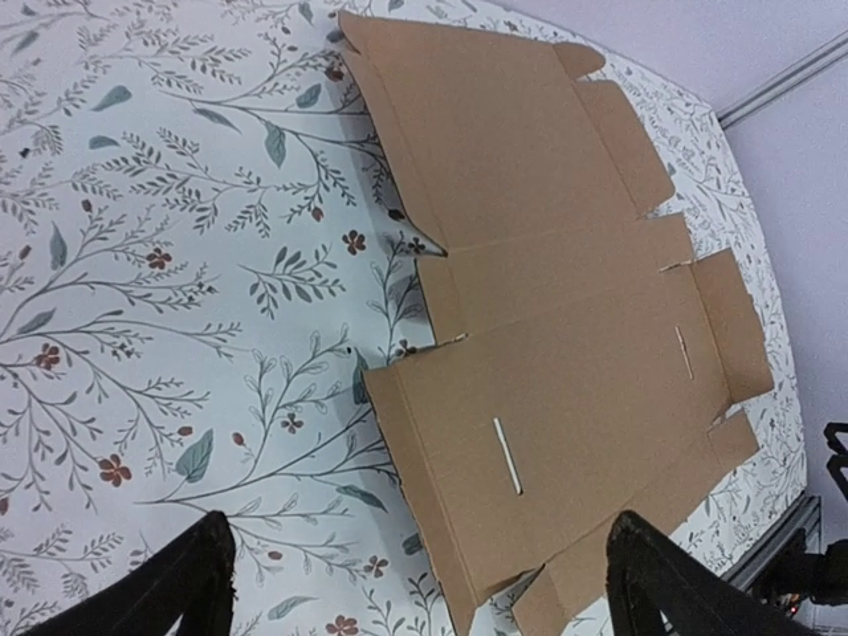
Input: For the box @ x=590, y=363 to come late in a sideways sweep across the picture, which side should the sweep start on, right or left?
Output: left
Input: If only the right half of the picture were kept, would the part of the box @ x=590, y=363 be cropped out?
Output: no
